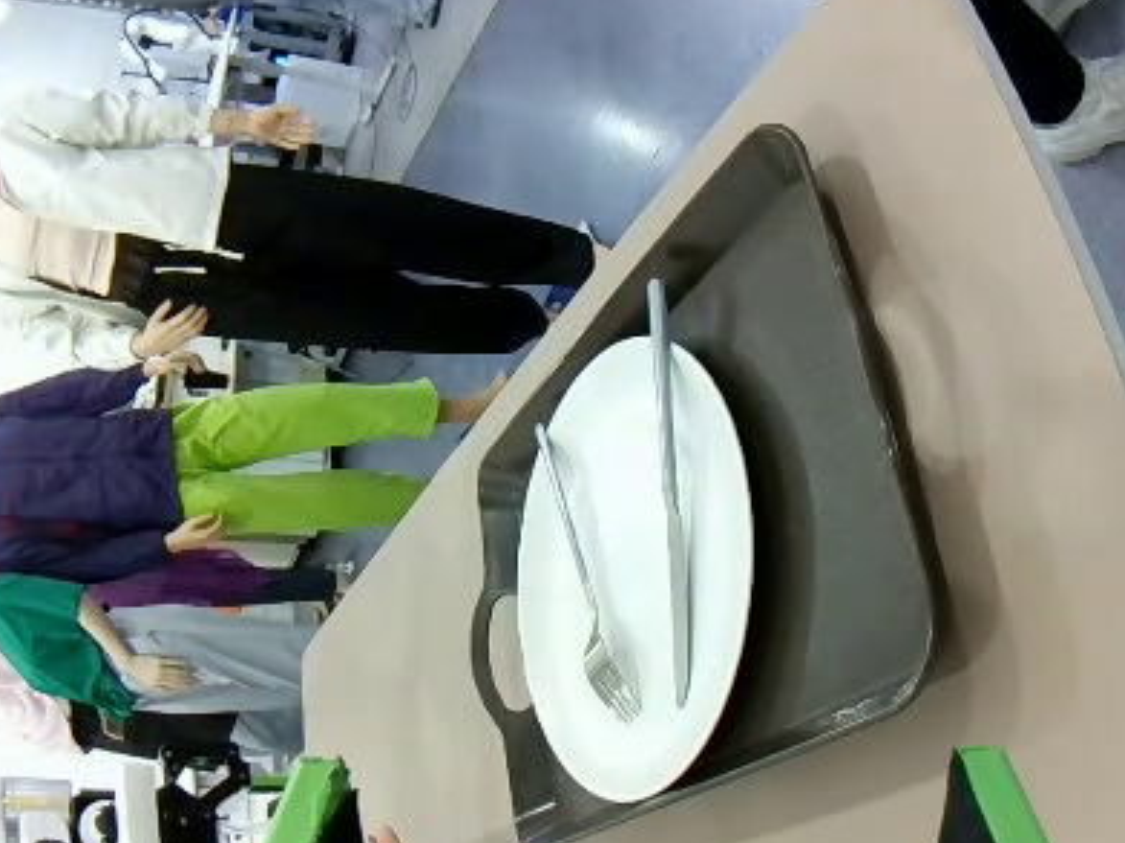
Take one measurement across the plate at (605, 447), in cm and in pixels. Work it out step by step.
True span ≈ 25.8 cm
Opposite edges: (635, 340), (635, 801)
Span in pixels = 801 − 340 = 461 px
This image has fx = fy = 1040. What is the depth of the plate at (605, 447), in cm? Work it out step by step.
Distance from the camera = focal length × true span ÷ span in pixels = 1040 × 25.8 ÷ 461 = 58.2 cm
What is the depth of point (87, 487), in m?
2.397
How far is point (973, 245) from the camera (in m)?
0.406
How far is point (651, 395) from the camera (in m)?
0.580
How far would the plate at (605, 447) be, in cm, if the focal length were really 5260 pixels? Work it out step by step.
Distance from the camera = focal length × true span ÷ span in pixels = 5260 × 25.8 ÷ 461 = 294.4 cm
